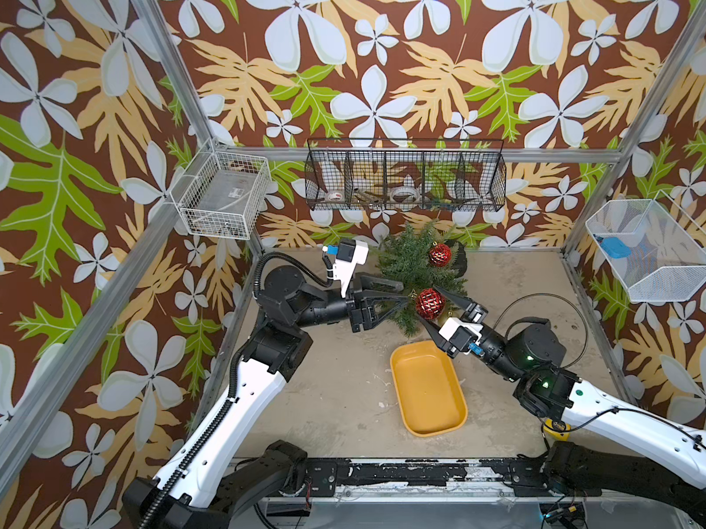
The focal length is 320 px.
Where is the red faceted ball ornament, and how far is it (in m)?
(440, 255), 0.725 m
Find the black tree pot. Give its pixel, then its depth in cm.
(460, 261), 111.5 cm
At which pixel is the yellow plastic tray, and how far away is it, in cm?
(418, 370), 91.6 cm
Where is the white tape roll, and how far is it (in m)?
(402, 192), 1.007 m
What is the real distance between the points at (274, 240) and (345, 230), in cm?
28.1
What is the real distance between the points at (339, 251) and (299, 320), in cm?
12.3
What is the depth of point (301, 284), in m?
0.467
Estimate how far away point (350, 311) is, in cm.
51.0
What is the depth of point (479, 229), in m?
1.207
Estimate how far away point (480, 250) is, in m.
1.275
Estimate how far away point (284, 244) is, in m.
1.263
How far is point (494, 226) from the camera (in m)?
1.193
